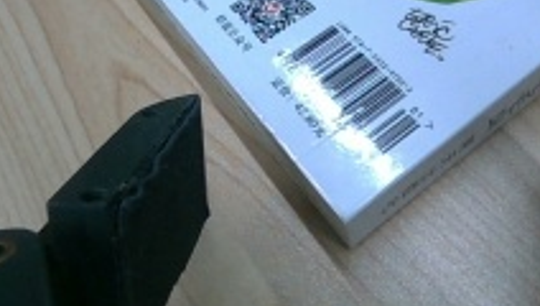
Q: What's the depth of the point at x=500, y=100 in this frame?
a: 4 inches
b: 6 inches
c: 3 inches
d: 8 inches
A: a
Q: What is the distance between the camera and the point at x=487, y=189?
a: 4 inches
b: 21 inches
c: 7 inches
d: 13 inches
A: a
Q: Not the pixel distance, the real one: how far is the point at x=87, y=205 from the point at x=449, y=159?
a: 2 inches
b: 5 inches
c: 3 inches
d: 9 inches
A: c
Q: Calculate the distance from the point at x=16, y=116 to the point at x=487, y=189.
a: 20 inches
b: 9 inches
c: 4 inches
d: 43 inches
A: c
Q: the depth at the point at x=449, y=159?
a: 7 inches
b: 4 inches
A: b
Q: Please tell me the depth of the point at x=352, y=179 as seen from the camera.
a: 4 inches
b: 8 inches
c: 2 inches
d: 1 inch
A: a
